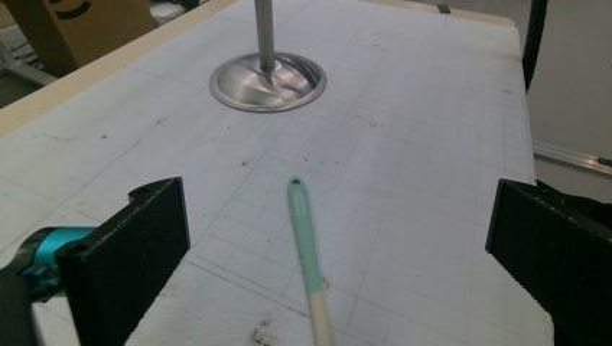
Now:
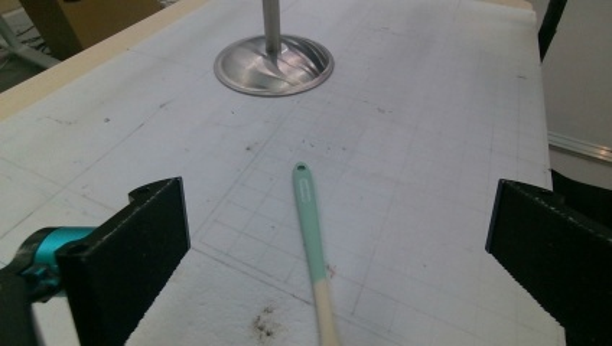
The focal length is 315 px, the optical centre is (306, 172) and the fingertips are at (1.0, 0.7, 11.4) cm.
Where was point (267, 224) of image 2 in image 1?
[263, 237]
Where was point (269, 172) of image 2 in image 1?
[264, 186]
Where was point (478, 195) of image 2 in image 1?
[468, 206]
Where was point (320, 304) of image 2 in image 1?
[316, 316]
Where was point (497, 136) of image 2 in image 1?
[484, 148]
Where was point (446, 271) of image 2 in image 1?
[439, 281]
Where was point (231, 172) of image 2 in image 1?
[227, 187]
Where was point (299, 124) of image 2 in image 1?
[293, 139]
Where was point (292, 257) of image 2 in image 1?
[288, 270]
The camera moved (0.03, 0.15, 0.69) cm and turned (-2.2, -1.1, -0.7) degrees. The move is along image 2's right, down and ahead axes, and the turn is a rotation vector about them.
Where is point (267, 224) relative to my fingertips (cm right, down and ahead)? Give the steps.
In image 1: (263, 237)
Lens distortion: small
With the camera's turn undone = (263, 237) rotated by (2.2, 1.1, 0.7) degrees = (269, 224)
Disparity in x = 269 - 267 = 2 px, too small to triangulate
Estimated depth ≈ 24.0 cm
Right of the camera = (x - centre x) * depth / focal length = (267 - 306) * 24.0 / 315 = -3.0 cm
Down from the camera = (y - centre y) * depth / focal length = (224 - 172) * 24.0 / 315 = 4.0 cm
From the fingertips = (right, down, depth) - fingertips = (-3.0, 4.0, 24.0) - (1.0, 0.7, 11.4) = (-4.0, 3.3, 12.6) cm
Between the fingers? no
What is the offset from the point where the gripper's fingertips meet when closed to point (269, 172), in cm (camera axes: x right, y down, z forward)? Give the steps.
In image 1: (264, 186)
Lens distortion: small
With the camera's turn undone = (264, 186) rotated by (2.2, 1.1, 0.7) degrees = (270, 173)
Disparity in x = 270 - 269 = 1 px, too small to triangulate
Estimated depth ≈ 27.4 cm
Right of the camera = (x - centre x) * depth / focal length = (269 - 306) * 27.4 / 315 = -3.2 cm
Down from the camera = (y - centre y) * depth / focal length = (172 - 172) * 27.4 / 315 = 0.0 cm
From the fingertips = (right, down, depth) - fingertips = (-3.2, 0.0, 27.4) - (1.0, 0.7, 11.4) = (-4.2, -0.7, 16.0) cm
Between the fingers? no
